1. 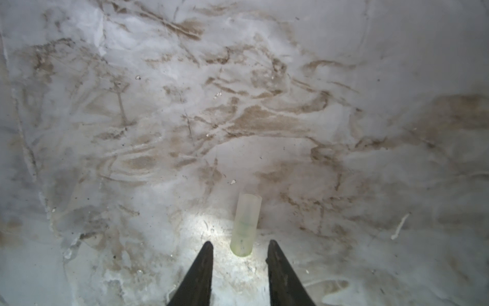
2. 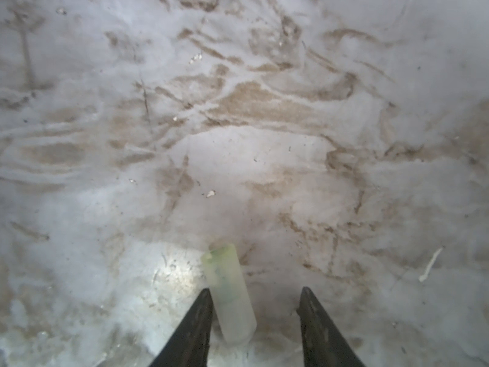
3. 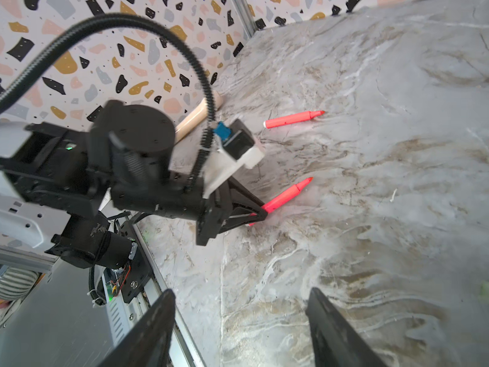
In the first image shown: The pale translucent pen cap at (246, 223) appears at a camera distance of 12.3cm.
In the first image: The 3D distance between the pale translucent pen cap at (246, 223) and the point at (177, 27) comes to 14.2cm.
